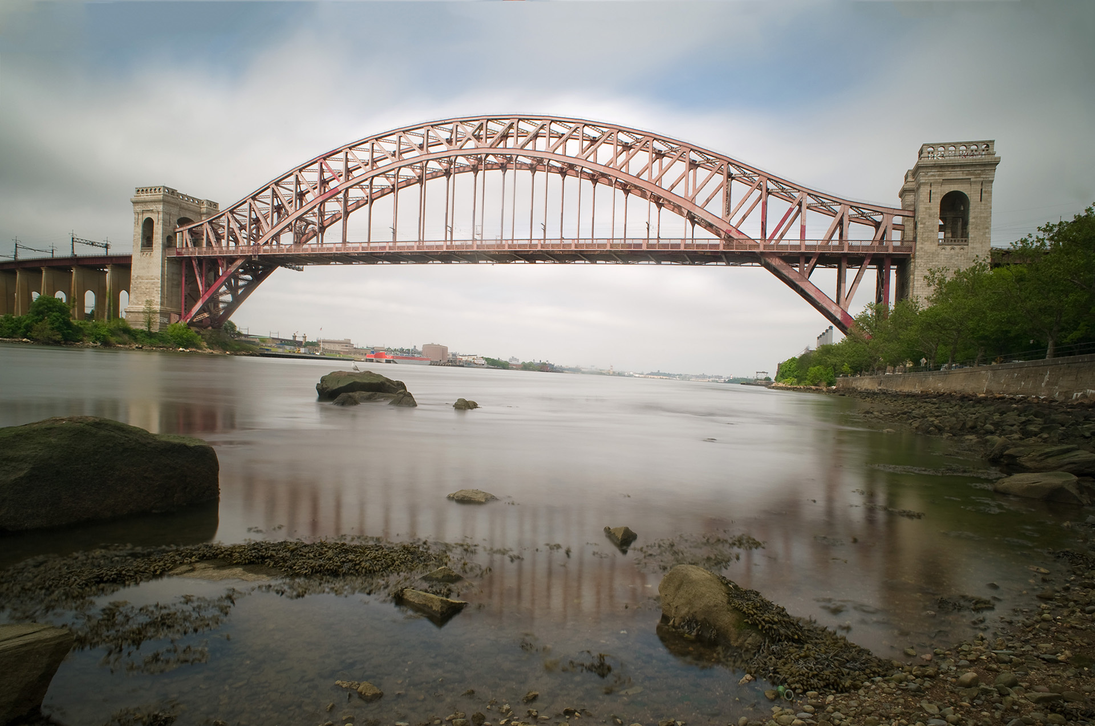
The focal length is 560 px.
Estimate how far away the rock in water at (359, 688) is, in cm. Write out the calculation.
Edges: (338, 680), (376, 700)
True size ≈ 21.0 cm
Size in pixels = √((376 - 338)² + (700 - 680)²) = 43 px
Distance from the camera = focal length · true size / size in pixels = 560 · 21.0 / 43 = 273.5 cm
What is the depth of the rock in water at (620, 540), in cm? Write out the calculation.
Edges: (605, 526), (630, 546)
True size ≈ 30.7 cm
Size in pixels = √((630 - 605)² + (546 - 526)²) = 32 px
Distance from the camera = focal length · true size / size in pixels = 560 · 30.7 / 32 = 537.2 cm
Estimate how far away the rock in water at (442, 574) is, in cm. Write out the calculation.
Edges: (423, 576), (461, 579)
True size ≈ 29.0 cm
Size in pixels = √((461 - 423)² + (579 - 576)²) = 38 px
Distance from the camera = focal length · true size / size in pixels = 560 · 29.0 / 38 = 427.4 cm
